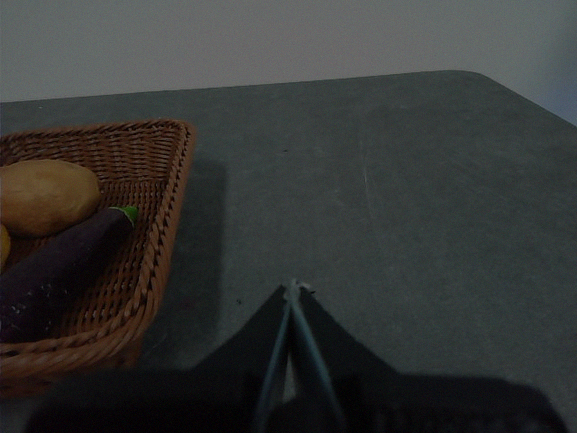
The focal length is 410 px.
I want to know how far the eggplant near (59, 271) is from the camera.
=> 260 mm.
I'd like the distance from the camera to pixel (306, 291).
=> 122 mm.
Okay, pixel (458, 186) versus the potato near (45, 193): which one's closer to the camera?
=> The potato near (45, 193).
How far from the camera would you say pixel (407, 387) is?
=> 56 mm.
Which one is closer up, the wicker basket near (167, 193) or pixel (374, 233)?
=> The wicker basket near (167, 193).
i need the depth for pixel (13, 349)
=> 185 mm.
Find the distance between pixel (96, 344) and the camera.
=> 189 mm.
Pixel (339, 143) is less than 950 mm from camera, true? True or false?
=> True.
